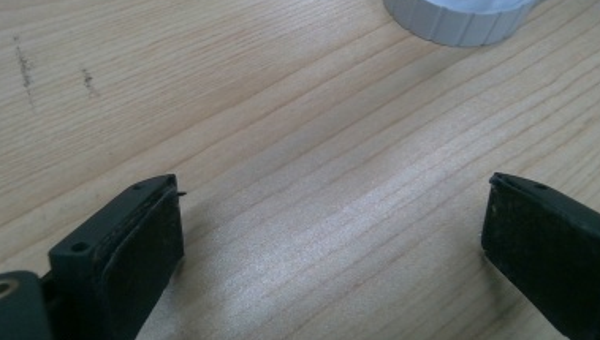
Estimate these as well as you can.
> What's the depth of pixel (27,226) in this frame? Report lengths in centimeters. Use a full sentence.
Pixel (27,226) has a depth from the camera of 10.3 cm.
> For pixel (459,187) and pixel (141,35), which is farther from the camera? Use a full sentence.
Depth comparison of pixel (459,187) and pixel (141,35): the farther is pixel (141,35).
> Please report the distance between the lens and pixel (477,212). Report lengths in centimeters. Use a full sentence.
The camera is separated from pixel (477,212) by 10.4 cm.
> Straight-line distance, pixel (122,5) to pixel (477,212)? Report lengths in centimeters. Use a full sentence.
In the real scene, pixel (122,5) and pixel (477,212) are separated by 15.9 cm, point to point.
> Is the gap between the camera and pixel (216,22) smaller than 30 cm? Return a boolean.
true
